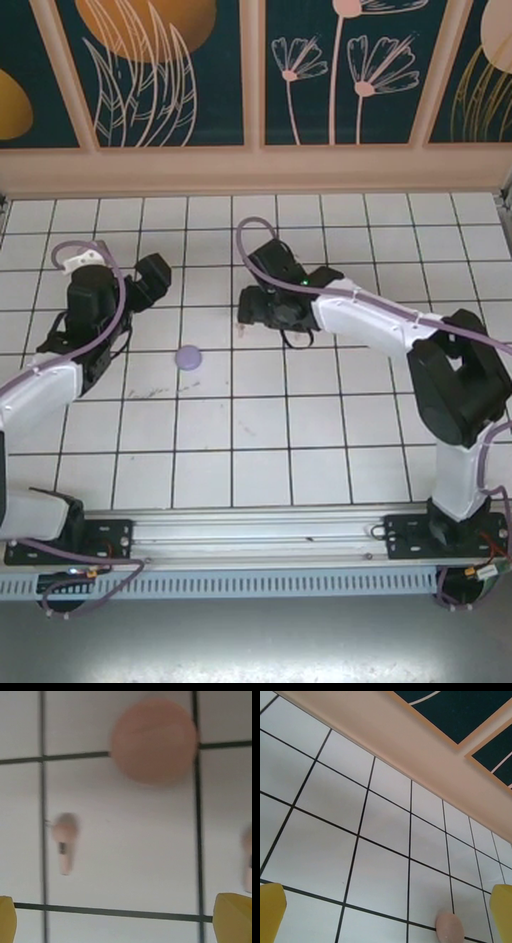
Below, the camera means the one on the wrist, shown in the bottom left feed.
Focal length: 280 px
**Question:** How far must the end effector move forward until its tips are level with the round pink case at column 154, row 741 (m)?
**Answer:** That'd be 0.098 m.

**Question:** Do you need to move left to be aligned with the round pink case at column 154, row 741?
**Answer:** No.

